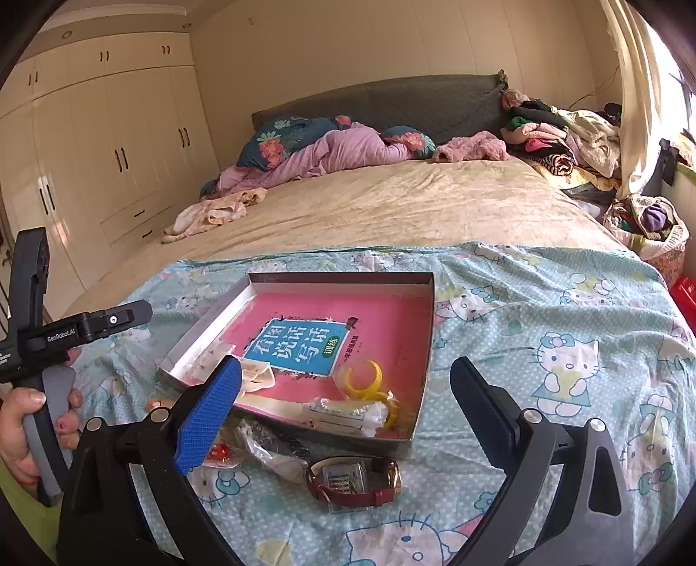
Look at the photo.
- the point at (488, 155) camera depth: 1.12 meters
- which nearer the point at (168, 365) or the point at (355, 114): The point at (168, 365)
- the point at (318, 389)–the point at (168, 365) distance: 0.20 meters
- distance from camera to the point at (156, 400): 0.25 meters
- the point at (303, 110) depth: 1.85 meters
